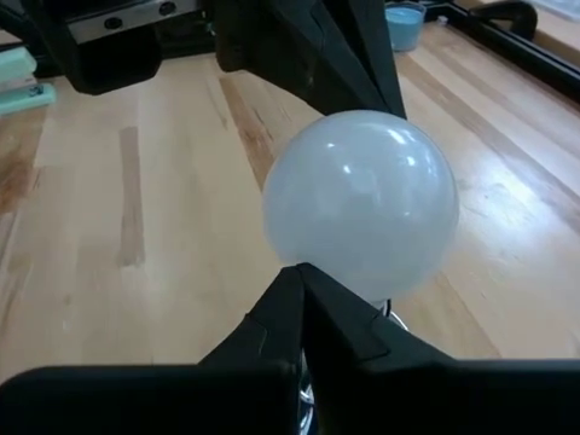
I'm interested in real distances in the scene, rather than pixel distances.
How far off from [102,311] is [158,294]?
0.114ft

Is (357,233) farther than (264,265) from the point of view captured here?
No

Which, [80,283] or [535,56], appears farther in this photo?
[535,56]

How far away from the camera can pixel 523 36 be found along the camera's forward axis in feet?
1.638

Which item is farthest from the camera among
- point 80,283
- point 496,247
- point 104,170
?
point 104,170

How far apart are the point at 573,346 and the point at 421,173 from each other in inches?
6.95

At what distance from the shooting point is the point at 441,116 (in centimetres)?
38.3

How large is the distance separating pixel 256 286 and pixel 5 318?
0.506 feet

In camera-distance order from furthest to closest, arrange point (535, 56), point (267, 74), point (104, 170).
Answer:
point (535, 56), point (104, 170), point (267, 74)

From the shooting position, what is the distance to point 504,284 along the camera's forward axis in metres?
0.252

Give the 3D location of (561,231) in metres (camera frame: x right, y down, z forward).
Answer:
(0.190, 0.010, 0.283)

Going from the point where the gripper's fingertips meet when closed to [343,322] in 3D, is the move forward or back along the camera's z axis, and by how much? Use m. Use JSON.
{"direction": "back", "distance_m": 0.037}

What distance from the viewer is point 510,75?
43.9cm

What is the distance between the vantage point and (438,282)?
0.253 meters

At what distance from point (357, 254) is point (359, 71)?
0.205 feet

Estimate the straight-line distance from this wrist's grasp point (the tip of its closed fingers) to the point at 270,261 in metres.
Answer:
0.154

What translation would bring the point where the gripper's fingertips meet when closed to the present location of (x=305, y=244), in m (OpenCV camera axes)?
(0.000, -0.009, 0.018)

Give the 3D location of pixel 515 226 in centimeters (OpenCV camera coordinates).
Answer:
(16.0, 0.6, 28.6)

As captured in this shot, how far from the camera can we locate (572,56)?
0.470 metres

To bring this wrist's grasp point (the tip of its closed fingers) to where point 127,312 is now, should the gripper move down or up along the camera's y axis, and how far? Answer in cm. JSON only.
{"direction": "down", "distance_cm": 4.0}

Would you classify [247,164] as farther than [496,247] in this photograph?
Yes

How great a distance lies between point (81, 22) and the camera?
134 mm

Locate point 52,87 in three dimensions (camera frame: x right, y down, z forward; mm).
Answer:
(-258, -141, 409)

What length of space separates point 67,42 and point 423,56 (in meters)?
0.429

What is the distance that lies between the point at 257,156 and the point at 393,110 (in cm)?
21.2

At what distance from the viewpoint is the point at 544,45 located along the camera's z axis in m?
0.498

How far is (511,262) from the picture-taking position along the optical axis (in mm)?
264
